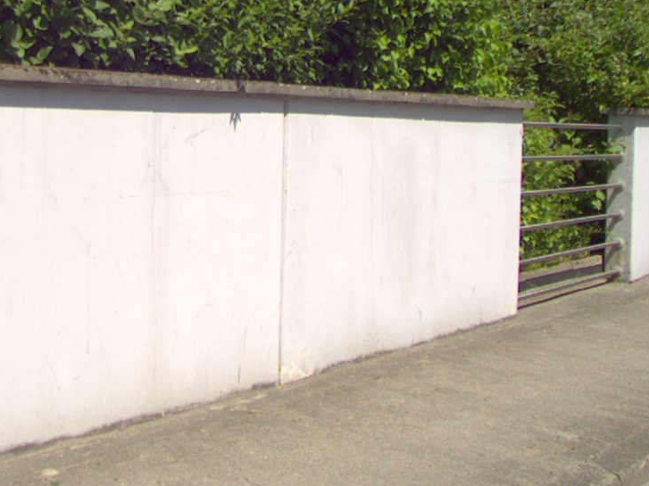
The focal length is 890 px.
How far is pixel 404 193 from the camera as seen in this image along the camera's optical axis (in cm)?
578

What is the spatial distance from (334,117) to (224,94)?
3.00ft

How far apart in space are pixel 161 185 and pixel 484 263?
3144mm

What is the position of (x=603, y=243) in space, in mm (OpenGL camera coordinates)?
(2383, 26, -8669)

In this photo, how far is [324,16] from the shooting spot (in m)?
5.69

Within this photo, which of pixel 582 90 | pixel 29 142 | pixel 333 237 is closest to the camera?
pixel 29 142

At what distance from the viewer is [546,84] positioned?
1077cm

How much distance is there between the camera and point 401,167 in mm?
5712

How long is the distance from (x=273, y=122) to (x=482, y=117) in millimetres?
2174

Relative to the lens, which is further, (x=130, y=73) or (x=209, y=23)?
(x=209, y=23)

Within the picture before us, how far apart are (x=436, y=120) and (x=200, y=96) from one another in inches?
84.3

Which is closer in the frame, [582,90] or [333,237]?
[333,237]

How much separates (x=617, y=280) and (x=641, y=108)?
1.54 meters

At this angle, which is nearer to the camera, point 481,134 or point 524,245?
point 481,134

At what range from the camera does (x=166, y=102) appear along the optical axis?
410 centimetres

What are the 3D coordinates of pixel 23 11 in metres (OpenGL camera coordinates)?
(-1.33, 1.00, -3.76)

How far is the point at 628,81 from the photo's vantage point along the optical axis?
8866mm

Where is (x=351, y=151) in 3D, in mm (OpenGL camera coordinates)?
(144, 510, -5275)

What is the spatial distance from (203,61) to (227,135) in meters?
0.42

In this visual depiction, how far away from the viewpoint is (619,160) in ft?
32.9

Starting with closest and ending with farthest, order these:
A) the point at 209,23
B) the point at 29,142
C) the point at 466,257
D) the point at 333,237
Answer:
the point at 29,142 → the point at 209,23 → the point at 333,237 → the point at 466,257

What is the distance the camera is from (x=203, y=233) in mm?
4387

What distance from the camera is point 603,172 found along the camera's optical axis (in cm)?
1027
